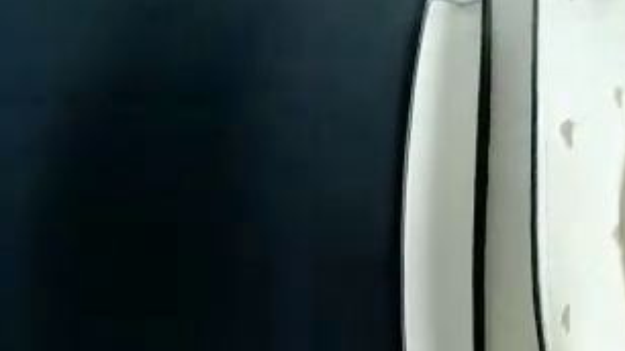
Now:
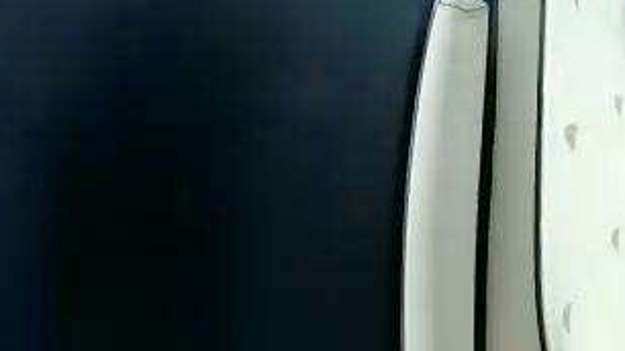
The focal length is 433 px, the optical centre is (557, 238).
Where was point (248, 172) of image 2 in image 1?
[234, 147]
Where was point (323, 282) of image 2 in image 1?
[305, 260]
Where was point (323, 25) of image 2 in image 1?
[315, 7]
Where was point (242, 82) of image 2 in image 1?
[232, 60]
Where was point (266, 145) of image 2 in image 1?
[253, 122]
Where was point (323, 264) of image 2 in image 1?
[306, 241]
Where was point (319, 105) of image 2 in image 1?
[308, 84]
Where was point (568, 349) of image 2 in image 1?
moved
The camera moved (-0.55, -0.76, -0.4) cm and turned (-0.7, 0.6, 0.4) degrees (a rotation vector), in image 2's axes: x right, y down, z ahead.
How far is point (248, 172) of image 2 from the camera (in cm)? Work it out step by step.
In image 1: (234, 147)
Lens distortion: too large to triangulate
Depth by eye ≈ 9.9 cm
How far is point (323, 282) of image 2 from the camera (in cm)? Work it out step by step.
In image 1: (305, 260)
Lens distortion: too large to triangulate
Depth by eye ≈ 11.6 cm
